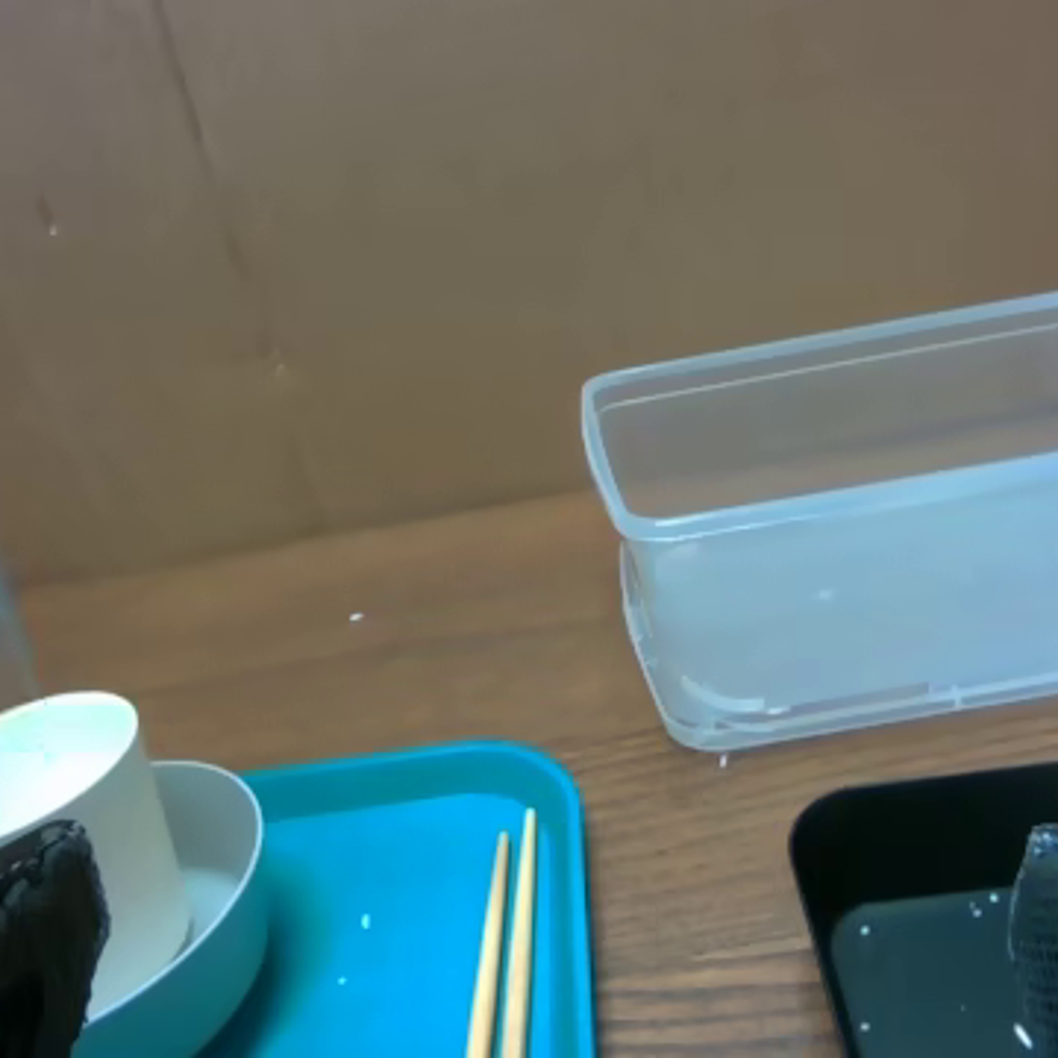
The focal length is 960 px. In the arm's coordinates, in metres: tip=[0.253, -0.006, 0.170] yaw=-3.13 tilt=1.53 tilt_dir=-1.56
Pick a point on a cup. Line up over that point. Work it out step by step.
Cup: at (48, 762)
Where the gripper would land: below the picture
Gap right in the picture ≈ -0.174 m
Gap up in the picture ≈ 0.158 m
Picture right, in the arm's axes = (cos(yaw), sin(yaw)) = (cos(-3.13), sin(-3.13)) = (-1.000, -0.012)
Picture up, in the arm's axes = (-sin(yaw), cos(yaw)) = (0.012, -1.000)
Move = gap right · picture right + gap up · picture up = -0.174 · (-1.000, -0.012) + 0.158 · (0.012, -1.000) = (0.176, -0.156) m
Target = tip + move = (0.253, -0.006) + (0.176, -0.156) = (0.429, -0.162) m
Distance to move = √(0.176² + (-0.156)²) = 0.235 m
Lined up before the move (within 0.02 m)? 0.235 ≥ 0.02, so no
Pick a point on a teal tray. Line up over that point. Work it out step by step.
Teal tray: at (389, 821)
Where the gripper would land: below the picture
Gap right in the picture ≈ -0.098 m
Gap up in the picture ≈ 0.211 m
Picture right, in the arm's axes = (cos(yaw), sin(yaw)) = (cos(-3.13), sin(-3.13)) = (-1.000, -0.012)
Picture up, in the arm's axes = (-sin(yaw), cos(yaw)) = (0.012, -1.000)
Move = gap right · picture right + gap up · picture up = -0.098 · (-1.000, -0.012) + 0.211 · (0.012, -1.000) = (0.101, -0.210) m
Target = tip + move = (0.253, -0.006) + (0.101, -0.210) = (0.354, -0.216) m
Distance to move = √(0.101² + (-0.210)²) = 0.233 m
Lined up before the move (within 0.02 m)? 0.233 ≥ 0.02, so no
